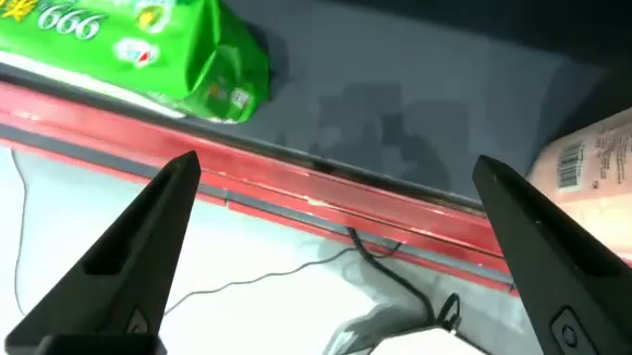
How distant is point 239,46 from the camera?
0.691 feet

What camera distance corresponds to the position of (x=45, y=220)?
1.128 m

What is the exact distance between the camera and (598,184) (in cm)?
19.3

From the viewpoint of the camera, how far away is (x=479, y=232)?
26.5 centimetres

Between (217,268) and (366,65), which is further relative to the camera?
(217,268)

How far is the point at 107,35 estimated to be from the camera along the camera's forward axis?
19.5cm

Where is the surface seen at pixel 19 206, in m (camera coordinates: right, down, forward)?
(-0.958, 0.093, 1.143)

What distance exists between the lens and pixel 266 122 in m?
0.281

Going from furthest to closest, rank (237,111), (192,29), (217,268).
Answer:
(217,268), (237,111), (192,29)

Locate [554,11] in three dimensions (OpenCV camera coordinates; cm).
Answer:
(19.0, -13.3, 29.0)

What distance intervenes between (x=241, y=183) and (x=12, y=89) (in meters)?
0.206

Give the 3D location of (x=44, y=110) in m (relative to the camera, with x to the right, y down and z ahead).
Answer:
(-0.229, -0.056, 0.299)

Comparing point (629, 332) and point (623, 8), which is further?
point (623, 8)

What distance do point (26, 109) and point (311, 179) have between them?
0.250m

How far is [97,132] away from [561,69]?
37.7cm

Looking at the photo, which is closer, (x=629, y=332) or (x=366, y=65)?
(x=629, y=332)

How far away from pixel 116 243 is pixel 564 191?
240 millimetres

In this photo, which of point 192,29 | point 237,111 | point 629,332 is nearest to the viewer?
point 629,332

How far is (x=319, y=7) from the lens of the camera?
297 mm

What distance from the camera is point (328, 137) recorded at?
0.277 m

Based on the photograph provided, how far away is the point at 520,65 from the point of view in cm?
28.5

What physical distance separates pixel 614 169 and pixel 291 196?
199 mm

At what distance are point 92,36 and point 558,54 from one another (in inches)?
12.84
